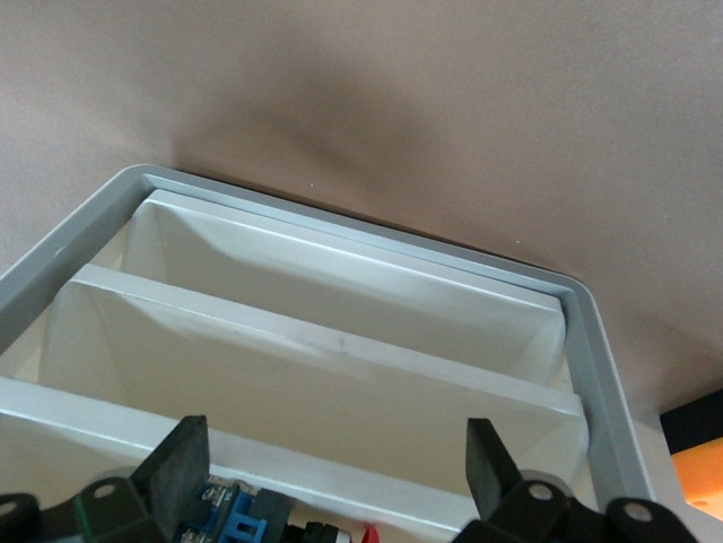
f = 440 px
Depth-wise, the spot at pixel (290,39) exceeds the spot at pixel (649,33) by 1.2 in.
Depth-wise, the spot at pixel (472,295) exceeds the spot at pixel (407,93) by 1.9 in.
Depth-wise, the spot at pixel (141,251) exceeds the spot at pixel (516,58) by 2.4 in.
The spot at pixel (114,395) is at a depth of 9.7 in.
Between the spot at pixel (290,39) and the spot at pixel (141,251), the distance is 5.7 in.
